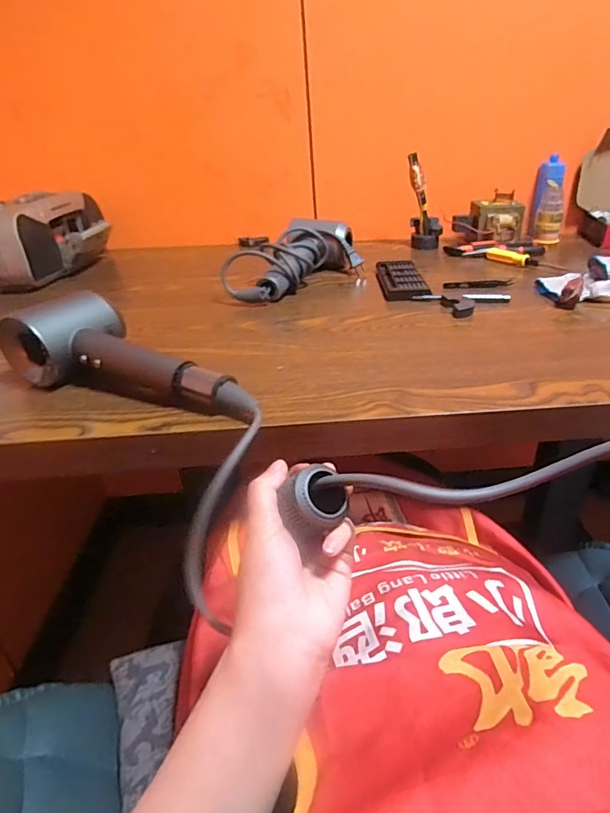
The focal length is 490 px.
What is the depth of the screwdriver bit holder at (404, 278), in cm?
75.3
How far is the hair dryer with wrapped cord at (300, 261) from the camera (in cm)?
74.3
